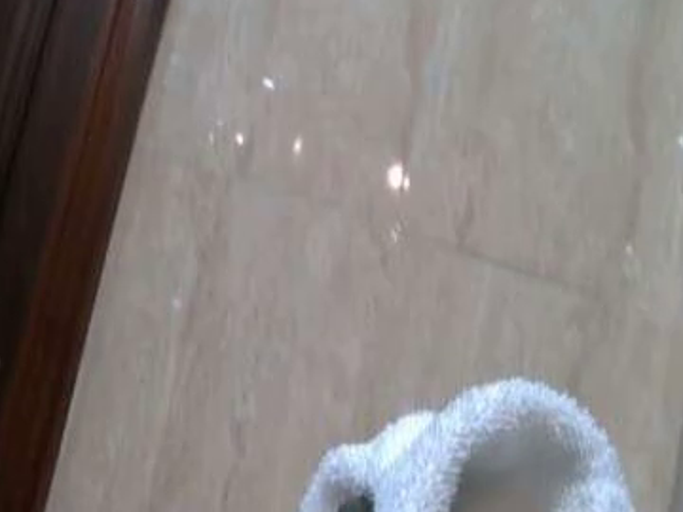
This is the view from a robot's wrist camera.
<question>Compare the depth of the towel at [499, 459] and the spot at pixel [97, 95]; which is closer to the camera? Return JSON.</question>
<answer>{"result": "towel at [499, 459]"}</answer>
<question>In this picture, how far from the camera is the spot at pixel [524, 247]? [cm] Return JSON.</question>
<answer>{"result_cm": 53.2}</answer>
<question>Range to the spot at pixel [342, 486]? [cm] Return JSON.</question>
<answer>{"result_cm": 20.0}</answer>
